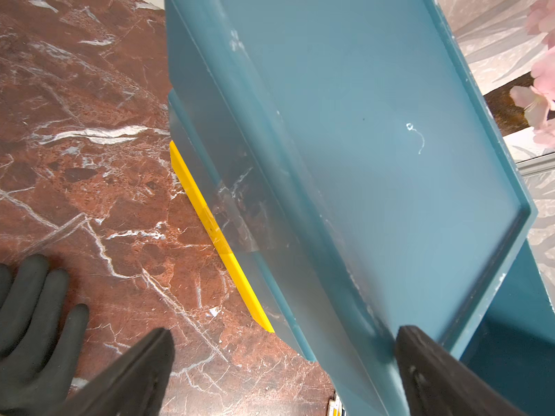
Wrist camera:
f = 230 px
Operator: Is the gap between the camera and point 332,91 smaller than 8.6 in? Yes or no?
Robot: Yes
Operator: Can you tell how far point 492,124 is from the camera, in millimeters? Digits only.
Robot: 168
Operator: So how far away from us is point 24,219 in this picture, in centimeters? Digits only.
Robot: 23.2
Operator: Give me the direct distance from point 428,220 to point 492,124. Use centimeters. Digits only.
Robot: 10.6
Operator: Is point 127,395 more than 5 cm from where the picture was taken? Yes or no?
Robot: Yes
